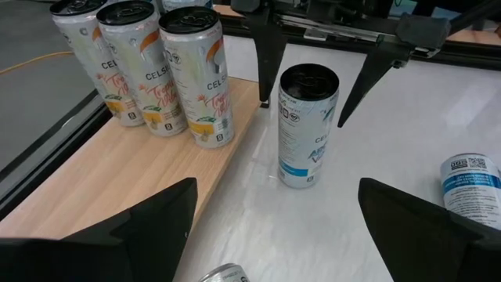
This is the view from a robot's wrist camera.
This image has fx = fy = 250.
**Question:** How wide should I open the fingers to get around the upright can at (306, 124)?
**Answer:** 52mm.

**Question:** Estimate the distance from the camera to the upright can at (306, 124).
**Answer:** 240mm.

